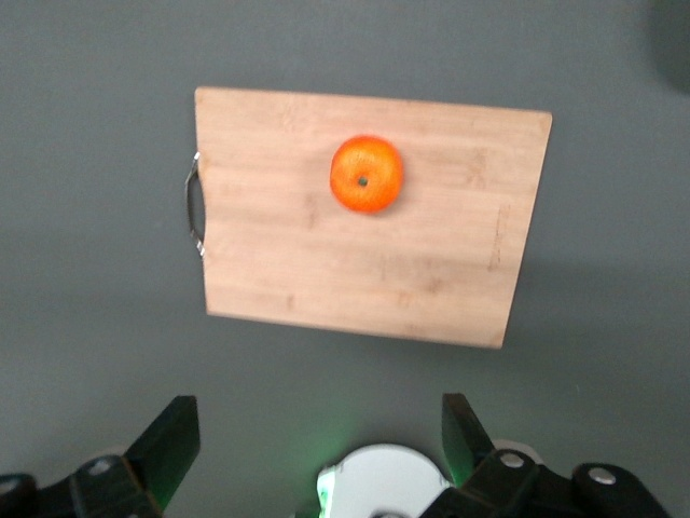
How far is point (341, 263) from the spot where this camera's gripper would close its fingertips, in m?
0.278

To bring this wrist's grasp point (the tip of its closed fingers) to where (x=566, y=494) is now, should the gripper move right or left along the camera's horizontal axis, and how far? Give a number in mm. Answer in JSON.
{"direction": "right", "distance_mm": 62}

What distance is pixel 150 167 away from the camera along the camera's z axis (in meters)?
0.436

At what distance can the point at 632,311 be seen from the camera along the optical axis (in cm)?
43.0

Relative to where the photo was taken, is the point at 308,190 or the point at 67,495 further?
the point at 308,190

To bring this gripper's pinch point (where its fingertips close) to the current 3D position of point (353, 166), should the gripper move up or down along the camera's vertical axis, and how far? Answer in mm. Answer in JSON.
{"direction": "up", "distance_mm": 143}

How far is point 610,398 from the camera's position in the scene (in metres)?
0.466

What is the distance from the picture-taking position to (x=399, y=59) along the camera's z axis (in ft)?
1.237

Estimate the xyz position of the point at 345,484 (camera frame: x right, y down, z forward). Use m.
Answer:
(-0.003, 0.269, 0.508)

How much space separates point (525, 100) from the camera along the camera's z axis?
1.236ft

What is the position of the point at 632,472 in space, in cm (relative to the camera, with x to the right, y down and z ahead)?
(33.9, 24.9, 49.5)

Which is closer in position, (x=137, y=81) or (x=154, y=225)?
(x=137, y=81)

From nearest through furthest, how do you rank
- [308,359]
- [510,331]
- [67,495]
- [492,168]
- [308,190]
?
[67,495]
[492,168]
[308,190]
[510,331]
[308,359]

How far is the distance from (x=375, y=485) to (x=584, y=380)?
0.874 feet

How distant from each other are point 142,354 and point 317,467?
0.267 meters

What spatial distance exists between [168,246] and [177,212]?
1.67 inches

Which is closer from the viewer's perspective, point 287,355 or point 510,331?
point 510,331

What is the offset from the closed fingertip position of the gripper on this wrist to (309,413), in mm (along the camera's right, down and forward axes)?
(-37, 125, 354)

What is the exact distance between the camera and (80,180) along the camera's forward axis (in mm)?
449

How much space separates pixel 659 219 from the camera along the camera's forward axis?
1.305 ft

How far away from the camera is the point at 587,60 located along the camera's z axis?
1.184 ft

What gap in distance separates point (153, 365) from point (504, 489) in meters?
0.515

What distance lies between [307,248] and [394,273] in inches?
3.65

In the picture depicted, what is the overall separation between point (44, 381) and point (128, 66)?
42.2cm

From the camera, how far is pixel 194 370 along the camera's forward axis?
0.516 m

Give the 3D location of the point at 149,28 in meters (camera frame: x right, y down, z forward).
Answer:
(-0.188, -0.222, 0.391)

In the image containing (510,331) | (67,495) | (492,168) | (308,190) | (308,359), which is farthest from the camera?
(308,359)
